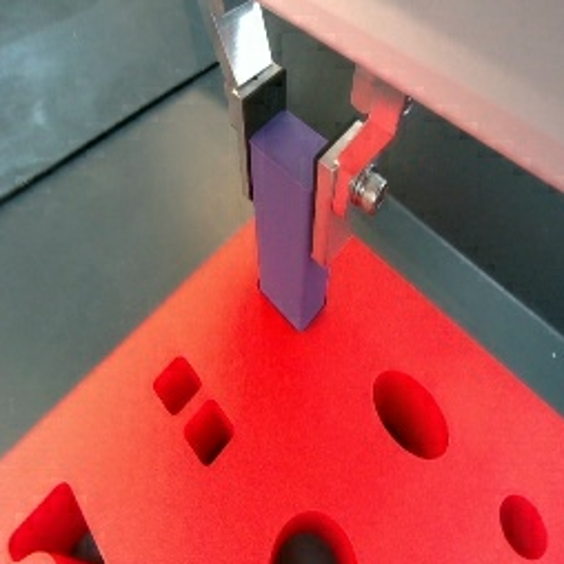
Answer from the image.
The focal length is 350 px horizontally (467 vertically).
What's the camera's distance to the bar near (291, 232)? about 141 millimeters
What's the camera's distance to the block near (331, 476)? about 149 millimeters
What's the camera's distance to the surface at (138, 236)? about 271 millimeters
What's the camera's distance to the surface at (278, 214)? about 142 millimeters
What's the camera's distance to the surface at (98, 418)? about 159 millimeters
